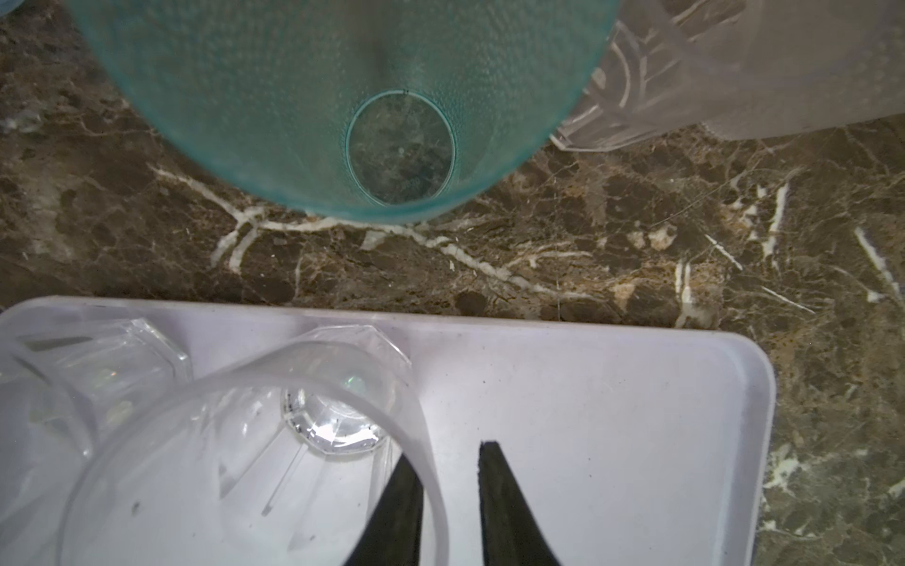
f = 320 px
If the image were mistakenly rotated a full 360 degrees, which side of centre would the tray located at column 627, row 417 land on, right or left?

Right.

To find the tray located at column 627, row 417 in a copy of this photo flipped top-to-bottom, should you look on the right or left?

Right.

